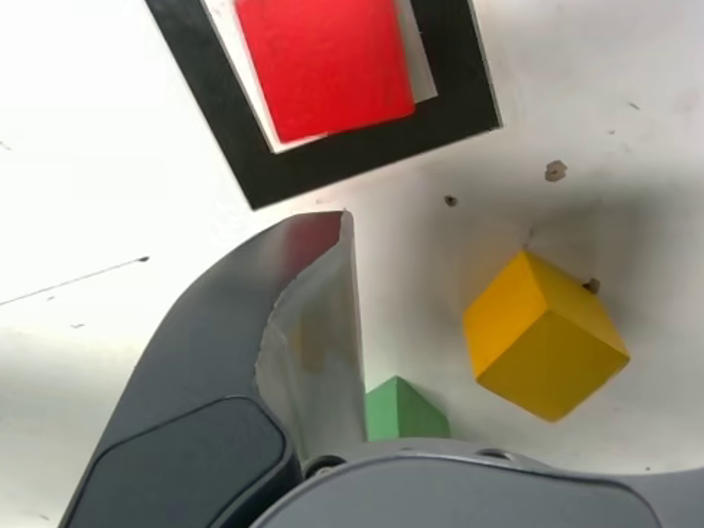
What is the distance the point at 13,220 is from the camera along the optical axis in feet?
0.74

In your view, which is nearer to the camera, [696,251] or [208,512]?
[208,512]

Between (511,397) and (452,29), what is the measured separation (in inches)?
5.16

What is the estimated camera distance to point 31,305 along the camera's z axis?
247 mm

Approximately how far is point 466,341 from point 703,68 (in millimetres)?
133

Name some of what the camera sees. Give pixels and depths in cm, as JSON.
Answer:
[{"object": "matte red cube", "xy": [323, 44], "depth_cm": 14.7}]

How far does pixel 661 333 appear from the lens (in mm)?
241

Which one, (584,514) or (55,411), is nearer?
(584,514)

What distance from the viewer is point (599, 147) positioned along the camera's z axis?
7.87 inches

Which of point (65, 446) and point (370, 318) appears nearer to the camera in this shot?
point (370, 318)

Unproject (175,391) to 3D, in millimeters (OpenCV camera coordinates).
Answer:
(-24, 18, 77)

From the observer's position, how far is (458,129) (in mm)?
199

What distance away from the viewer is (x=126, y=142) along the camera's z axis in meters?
0.21

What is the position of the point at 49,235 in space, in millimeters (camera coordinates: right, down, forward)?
(-124, -12, 228)

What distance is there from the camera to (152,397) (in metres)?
0.08

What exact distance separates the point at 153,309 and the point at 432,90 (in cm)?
14.9

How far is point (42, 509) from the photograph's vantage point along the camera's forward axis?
0.33 meters

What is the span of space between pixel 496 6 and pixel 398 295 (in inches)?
4.49
